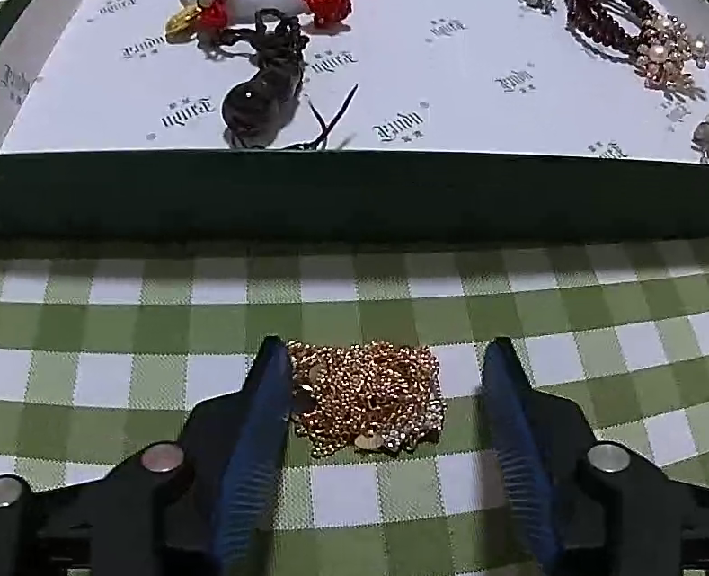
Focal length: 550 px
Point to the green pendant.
This image doesn't seem to have a green pendant in it.
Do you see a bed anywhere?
No
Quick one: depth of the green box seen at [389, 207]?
141 mm or so.
